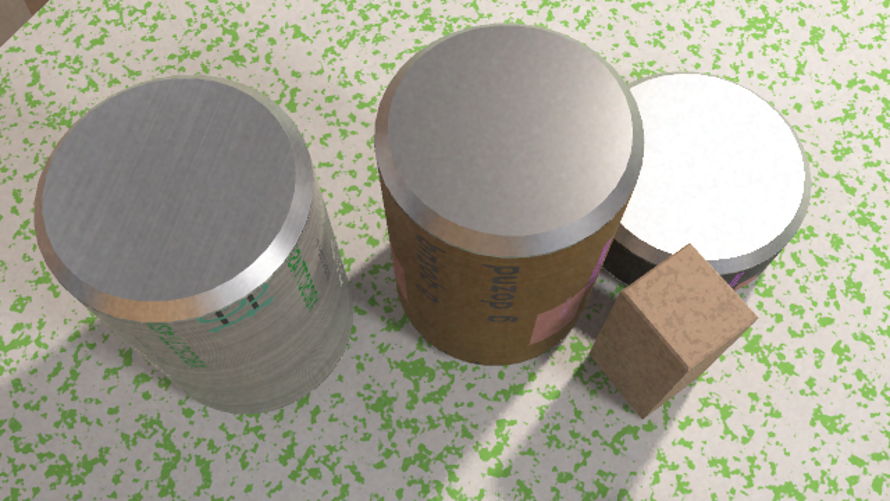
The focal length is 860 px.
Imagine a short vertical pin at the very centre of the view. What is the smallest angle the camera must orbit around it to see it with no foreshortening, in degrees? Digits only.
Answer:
66
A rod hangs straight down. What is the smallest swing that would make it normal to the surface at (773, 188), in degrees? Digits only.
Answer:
0
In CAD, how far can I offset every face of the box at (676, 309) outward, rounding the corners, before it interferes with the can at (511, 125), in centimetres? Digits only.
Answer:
1.0
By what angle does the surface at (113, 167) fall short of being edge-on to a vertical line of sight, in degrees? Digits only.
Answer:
90
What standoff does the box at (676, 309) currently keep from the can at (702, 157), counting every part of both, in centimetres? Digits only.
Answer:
0.5
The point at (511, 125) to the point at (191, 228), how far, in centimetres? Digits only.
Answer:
8.8
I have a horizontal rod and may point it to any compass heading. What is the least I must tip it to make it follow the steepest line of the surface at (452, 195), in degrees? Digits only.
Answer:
0
